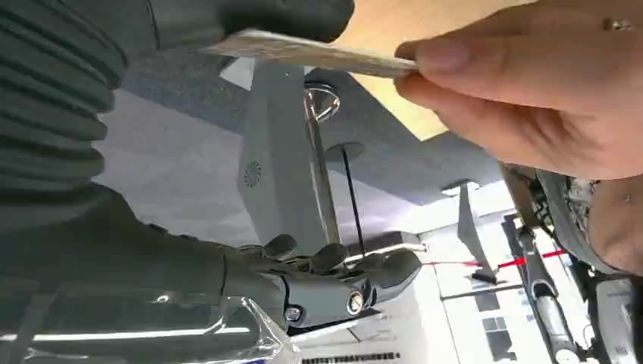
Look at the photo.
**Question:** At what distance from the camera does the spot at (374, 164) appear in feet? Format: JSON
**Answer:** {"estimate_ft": 8.7}

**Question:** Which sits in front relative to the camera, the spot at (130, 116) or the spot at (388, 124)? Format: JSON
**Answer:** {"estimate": "spot at (130, 116)"}

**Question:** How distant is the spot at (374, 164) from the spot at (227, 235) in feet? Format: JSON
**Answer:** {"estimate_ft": 6.3}

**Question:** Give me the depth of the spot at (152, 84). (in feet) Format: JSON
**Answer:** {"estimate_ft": 4.5}

